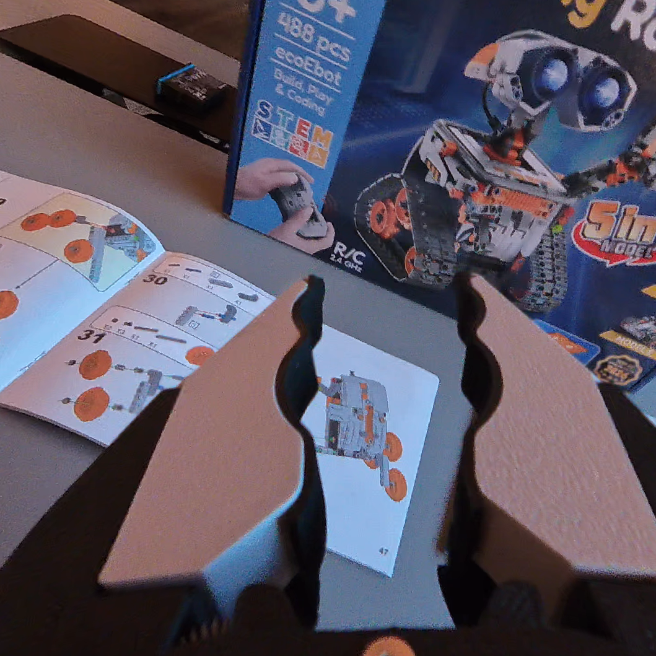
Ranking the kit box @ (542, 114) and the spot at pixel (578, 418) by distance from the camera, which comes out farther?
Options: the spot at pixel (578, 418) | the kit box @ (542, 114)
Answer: the kit box @ (542, 114)
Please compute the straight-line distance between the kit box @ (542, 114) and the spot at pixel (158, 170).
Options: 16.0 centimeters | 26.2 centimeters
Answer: 26.2 centimeters
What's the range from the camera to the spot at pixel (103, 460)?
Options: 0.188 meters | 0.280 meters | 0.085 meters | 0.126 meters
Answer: 0.085 meters
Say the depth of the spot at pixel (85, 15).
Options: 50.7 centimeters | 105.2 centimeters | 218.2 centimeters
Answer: 50.7 centimeters
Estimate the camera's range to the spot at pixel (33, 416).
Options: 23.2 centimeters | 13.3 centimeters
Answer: 23.2 centimeters
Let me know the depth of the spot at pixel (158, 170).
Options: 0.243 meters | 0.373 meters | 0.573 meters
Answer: 0.373 meters
